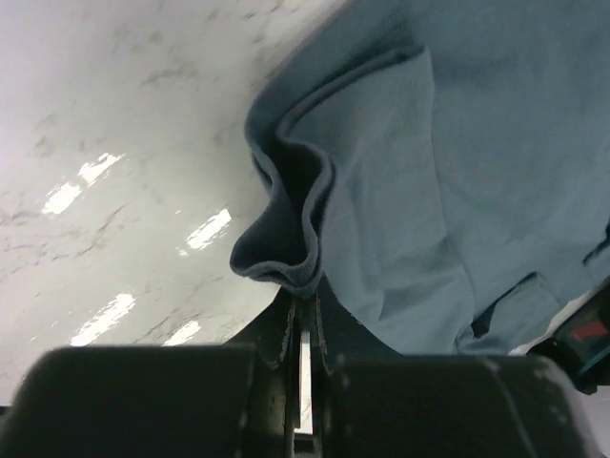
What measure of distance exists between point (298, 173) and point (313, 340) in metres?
0.085

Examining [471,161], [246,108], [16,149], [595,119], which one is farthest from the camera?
[595,119]

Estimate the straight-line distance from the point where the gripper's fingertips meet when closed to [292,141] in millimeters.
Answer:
55

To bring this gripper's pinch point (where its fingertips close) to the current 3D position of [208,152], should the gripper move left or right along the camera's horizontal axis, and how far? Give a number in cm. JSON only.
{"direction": "left", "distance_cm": 3.9}

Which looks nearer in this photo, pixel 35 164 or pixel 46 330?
pixel 35 164

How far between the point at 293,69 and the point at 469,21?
0.085 metres

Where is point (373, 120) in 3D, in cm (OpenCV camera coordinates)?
(2.8, -5.0, 16.9)

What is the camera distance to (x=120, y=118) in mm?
125

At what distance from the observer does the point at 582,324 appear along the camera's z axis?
26.48 inches

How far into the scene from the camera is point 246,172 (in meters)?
0.162

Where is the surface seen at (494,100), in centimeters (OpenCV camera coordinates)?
(9.9, -7.0, 20.0)

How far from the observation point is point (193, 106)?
13.3 centimetres

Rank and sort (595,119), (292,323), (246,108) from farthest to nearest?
(595,119)
(246,108)
(292,323)

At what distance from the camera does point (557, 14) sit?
0.594ft

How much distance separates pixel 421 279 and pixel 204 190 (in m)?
0.191

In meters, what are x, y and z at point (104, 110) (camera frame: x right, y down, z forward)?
(-0.067, -0.039, 0.121)

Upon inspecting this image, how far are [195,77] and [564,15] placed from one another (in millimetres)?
183

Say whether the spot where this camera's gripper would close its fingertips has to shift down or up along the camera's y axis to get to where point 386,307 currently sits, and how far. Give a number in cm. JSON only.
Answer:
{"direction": "down", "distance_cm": 4.1}

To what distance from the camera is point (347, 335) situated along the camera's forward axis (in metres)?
0.083

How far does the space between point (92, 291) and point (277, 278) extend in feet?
0.309

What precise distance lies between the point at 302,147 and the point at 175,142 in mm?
48

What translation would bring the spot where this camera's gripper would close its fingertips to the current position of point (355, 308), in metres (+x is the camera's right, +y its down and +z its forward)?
(0.032, 0.035, 0.108)

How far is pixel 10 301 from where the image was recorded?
0.494 feet

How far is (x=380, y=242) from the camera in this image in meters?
0.234

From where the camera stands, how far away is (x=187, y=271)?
7.23 inches

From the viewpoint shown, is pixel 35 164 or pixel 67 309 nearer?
pixel 35 164

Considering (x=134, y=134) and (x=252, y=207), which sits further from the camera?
(x=252, y=207)
